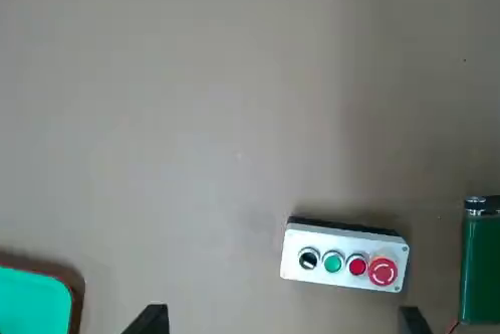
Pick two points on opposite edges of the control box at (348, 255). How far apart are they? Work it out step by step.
Physical size ≈ 17.2 cm
Edge pixels: (282, 246), (407, 264)
Size in the image = √((407 - 282)² + (264 - 246)²) = 126 px
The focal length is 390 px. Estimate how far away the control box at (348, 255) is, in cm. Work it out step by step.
Depth = focal length · physical size / size in the image = 390 · 17.2 / 126 = 53.2 cm
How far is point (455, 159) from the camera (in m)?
0.573
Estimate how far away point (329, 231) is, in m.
0.536
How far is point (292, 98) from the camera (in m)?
0.556
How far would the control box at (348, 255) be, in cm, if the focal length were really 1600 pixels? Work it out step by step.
Depth = focal length · physical size / size in the image = 1600 · 17.2 / 126 = 218.4 cm
